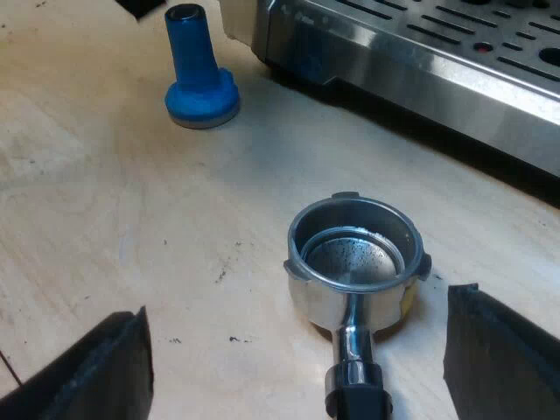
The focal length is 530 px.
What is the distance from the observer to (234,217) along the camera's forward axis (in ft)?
0.995

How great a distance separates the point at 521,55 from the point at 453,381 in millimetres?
244

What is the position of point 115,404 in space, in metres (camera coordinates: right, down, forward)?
(-0.028, 0.031, 0.089)

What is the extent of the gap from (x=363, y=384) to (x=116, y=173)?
0.209 meters

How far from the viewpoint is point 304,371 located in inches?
9.29

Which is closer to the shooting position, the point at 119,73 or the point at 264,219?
the point at 264,219

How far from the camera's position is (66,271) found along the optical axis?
11.13 inches

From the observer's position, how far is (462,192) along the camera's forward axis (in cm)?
30.7

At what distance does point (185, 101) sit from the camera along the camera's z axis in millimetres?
354

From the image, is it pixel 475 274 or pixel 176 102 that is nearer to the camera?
pixel 475 274

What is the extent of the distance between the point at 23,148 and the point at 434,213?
0.267m

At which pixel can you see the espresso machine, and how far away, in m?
(410, 60), 0.308 m

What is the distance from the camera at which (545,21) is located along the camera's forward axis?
1.052ft

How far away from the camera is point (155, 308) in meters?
0.263

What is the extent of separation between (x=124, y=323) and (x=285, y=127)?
27.5 centimetres

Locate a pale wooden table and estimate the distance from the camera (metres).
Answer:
[97, 219], 0.308 metres

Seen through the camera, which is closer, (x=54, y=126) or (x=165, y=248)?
(x=165, y=248)

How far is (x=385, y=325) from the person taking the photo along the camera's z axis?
231 mm

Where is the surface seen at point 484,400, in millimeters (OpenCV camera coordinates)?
(35, 32, 95)
